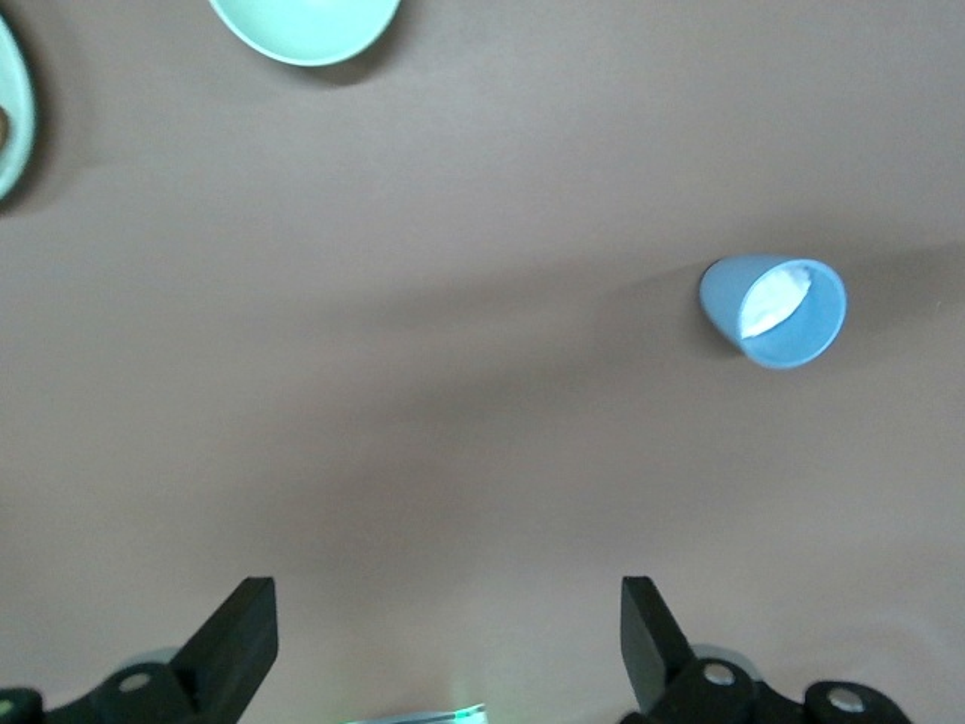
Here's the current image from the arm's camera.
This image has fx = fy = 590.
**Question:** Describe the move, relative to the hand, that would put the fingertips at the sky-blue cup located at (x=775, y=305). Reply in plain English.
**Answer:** Seen from the gripper's frame, the fingertips reach the sky-blue cup located at (x=775, y=305) by moving 9.8 inches to the right, 3.4 inches up and 12.9 inches forward.

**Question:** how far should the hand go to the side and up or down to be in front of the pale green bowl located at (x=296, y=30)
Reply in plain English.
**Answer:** In the wrist camera view, aligning the jaws with the pale green bowl located at (x=296, y=30) takes a move of 4.9 inches to the left and 11.0 inches up.

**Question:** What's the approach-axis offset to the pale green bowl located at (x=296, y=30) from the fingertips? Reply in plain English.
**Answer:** Along where the gripper points, the separation between its tips and the pale green bowl located at (x=296, y=30) is 10.6 inches.

